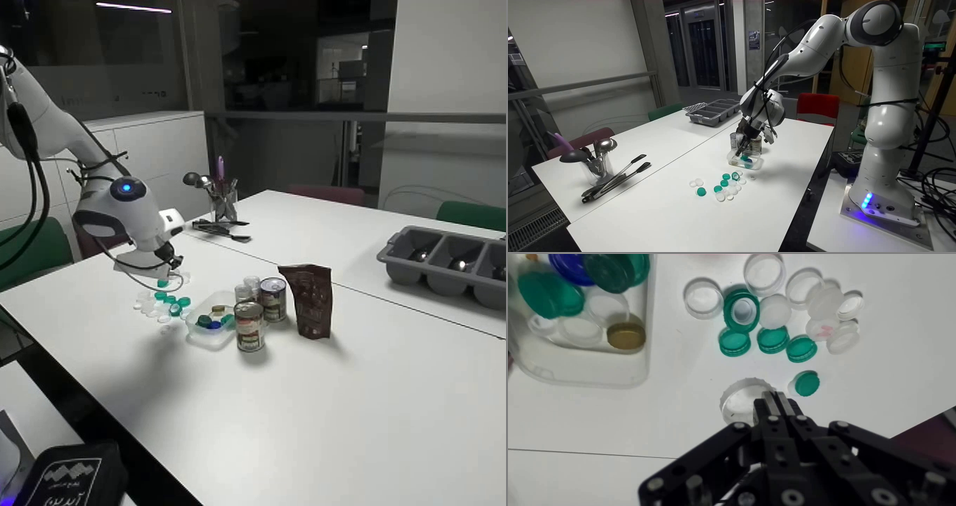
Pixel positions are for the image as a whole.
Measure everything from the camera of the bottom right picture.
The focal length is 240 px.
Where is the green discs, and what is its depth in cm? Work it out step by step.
Position in the image: (539, 294)
Edge pixels: (550, 319), (552, 273)
Apparent span = √((552 − 550)² + (319 − 273)²) = 46 px
True span ≈ 4.0 cm
Depth = focal length × true span ÷ apparent span = 240 × 4.0 ÷ 46 = 20.9 cm
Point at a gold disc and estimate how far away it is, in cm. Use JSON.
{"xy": [626, 337], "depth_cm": 25.3}
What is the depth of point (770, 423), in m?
0.117
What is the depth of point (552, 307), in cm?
21.1
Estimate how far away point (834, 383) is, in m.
0.412
